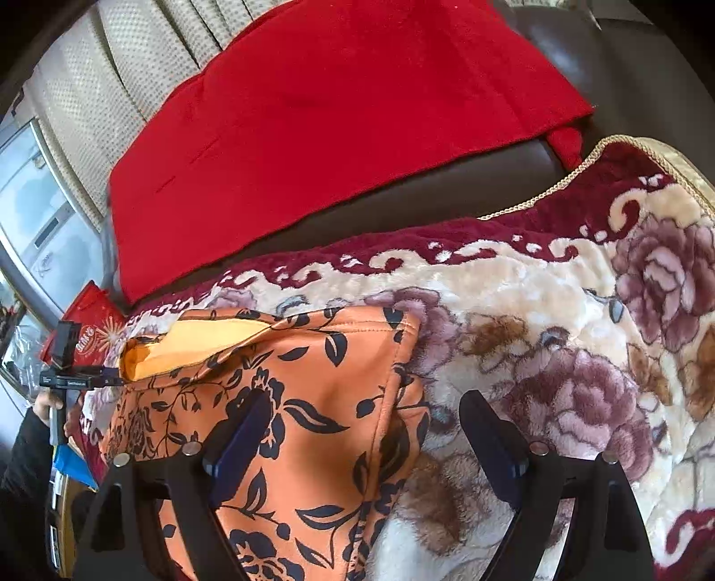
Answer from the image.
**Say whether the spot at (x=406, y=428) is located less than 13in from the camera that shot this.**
Yes.

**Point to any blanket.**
(x=558, y=321)

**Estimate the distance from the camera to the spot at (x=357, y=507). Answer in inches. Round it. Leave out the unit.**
5

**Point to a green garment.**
Not found.

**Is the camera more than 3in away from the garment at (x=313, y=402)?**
Yes.

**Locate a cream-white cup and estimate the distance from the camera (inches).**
Can't see any cream-white cup.

